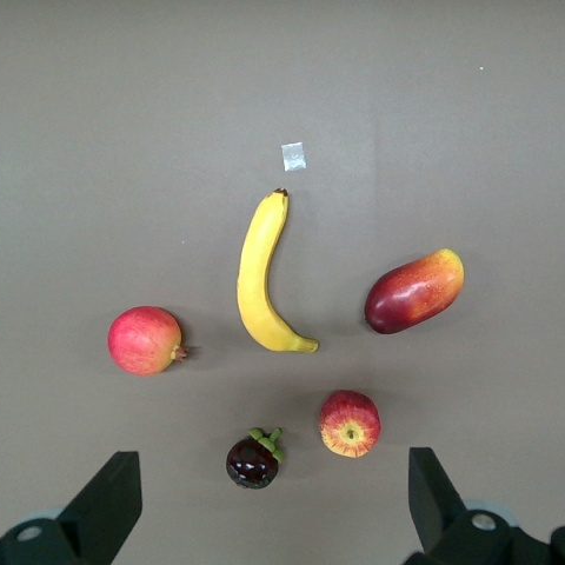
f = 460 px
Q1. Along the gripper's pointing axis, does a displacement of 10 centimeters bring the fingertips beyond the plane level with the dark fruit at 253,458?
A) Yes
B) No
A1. B)

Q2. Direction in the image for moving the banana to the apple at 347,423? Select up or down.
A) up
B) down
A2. B)

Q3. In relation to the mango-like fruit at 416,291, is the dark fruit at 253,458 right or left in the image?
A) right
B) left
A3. B)

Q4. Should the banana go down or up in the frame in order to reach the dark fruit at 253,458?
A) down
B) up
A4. A)

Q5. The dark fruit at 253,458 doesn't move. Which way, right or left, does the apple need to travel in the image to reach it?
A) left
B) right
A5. A)

